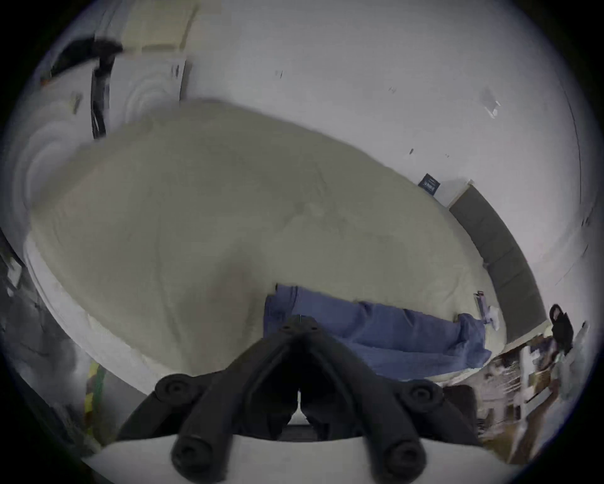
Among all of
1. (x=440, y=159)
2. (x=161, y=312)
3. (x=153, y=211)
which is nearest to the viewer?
(x=161, y=312)

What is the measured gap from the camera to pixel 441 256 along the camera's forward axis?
1.709 feet

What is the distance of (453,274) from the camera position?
1.613ft

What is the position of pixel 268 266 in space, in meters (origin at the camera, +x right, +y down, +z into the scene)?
(-0.049, 0.034, 0.254)

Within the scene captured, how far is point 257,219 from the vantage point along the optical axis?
29.8 cm

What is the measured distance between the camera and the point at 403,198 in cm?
69.3

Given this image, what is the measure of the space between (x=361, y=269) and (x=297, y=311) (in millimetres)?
158

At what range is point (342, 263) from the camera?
12.25 inches

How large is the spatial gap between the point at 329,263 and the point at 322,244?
38mm

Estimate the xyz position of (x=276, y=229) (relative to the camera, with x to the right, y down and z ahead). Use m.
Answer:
(-0.045, -0.022, 0.299)

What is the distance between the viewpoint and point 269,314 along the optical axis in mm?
213

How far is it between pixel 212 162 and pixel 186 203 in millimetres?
149

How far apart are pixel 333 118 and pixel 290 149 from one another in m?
0.60

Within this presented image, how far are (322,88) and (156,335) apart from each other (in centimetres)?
120.1

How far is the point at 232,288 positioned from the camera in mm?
214

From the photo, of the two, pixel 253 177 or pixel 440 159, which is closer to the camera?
pixel 253 177

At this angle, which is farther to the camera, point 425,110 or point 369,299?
point 425,110

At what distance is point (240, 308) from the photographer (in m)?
0.20

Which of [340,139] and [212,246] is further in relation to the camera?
[340,139]

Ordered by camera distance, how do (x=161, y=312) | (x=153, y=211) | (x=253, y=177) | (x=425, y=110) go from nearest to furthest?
1. (x=161, y=312)
2. (x=153, y=211)
3. (x=253, y=177)
4. (x=425, y=110)

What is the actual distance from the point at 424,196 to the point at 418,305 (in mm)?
947

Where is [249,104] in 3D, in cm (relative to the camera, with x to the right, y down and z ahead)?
(-32.4, -84.8, 84.8)

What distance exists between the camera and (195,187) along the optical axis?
29.0 cm
